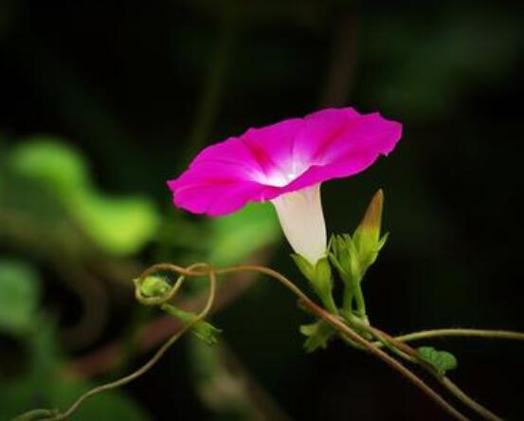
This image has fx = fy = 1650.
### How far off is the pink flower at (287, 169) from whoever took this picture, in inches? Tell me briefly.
Looks like 18.7 inches.

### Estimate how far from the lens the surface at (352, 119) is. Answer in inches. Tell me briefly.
It's 18.3 inches away.

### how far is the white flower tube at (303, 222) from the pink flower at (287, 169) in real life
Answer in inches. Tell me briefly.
It's about 0.8 inches.

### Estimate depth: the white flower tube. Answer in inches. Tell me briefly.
Looks like 18.2 inches.

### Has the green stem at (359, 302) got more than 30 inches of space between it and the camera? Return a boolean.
False

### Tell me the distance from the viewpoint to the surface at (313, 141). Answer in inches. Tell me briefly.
I'd say 18.5 inches.

